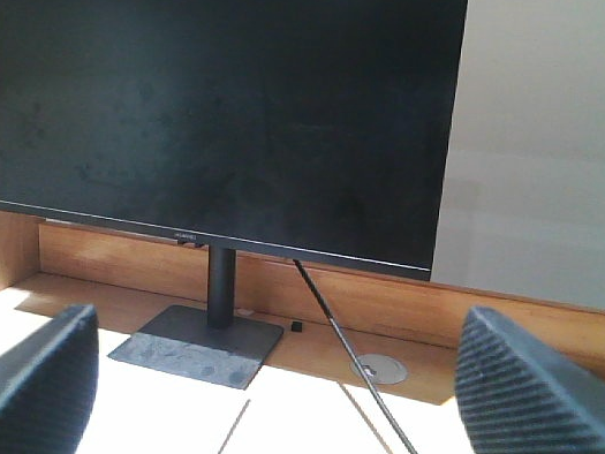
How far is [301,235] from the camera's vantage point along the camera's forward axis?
1.960 feet

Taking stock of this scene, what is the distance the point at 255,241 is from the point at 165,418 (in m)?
0.198

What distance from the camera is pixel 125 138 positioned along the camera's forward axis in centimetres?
63.3

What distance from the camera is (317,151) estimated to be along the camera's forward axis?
57.3 centimetres

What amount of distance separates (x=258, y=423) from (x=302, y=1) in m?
0.418

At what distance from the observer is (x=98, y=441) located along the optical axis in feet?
1.755

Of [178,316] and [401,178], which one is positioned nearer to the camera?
[401,178]

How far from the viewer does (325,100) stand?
0.559 metres

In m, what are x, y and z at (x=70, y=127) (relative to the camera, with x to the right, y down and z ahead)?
(-0.267, -0.115, 0.651)

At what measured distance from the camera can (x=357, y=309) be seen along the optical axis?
78.6 centimetres

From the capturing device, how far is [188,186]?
62.3cm

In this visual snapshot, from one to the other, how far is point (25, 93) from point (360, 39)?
1.301ft

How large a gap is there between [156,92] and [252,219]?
0.566 ft

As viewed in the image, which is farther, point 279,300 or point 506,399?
point 279,300

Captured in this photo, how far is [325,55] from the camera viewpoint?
549 mm

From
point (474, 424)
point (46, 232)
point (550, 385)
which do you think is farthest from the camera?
point (46, 232)

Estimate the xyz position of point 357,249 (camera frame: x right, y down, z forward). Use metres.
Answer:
(0.056, 0.023, 0.583)

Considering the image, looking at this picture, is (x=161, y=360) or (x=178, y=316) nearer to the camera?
(x=161, y=360)

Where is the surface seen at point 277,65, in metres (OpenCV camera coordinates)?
(-0.025, -0.162, 0.565)

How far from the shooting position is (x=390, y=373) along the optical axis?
69.2 centimetres

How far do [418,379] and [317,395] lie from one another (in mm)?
127

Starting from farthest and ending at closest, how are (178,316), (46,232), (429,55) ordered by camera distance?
(46,232), (178,316), (429,55)

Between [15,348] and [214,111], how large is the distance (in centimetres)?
52.3
